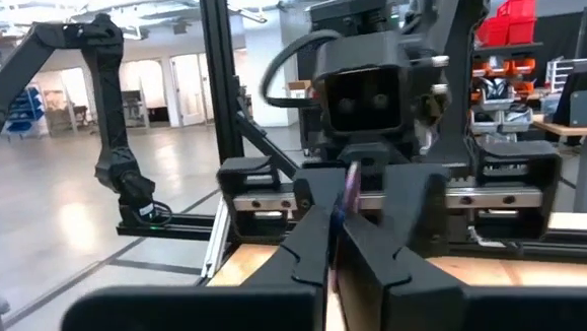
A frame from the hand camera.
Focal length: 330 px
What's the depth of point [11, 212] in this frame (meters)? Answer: 3.359
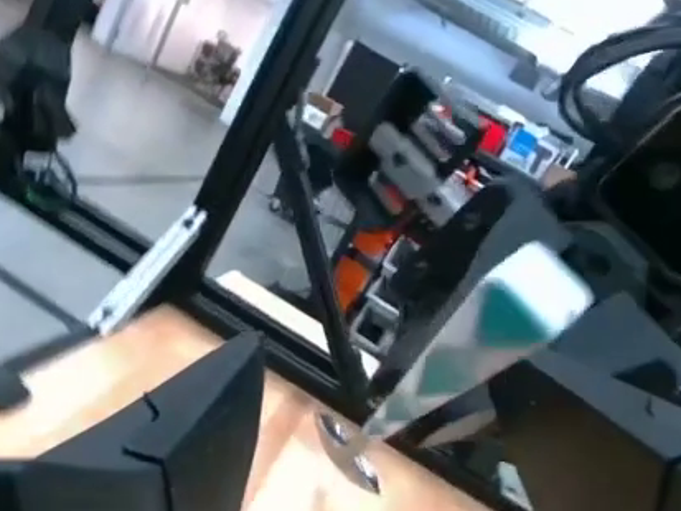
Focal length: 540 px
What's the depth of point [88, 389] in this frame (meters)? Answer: 0.387
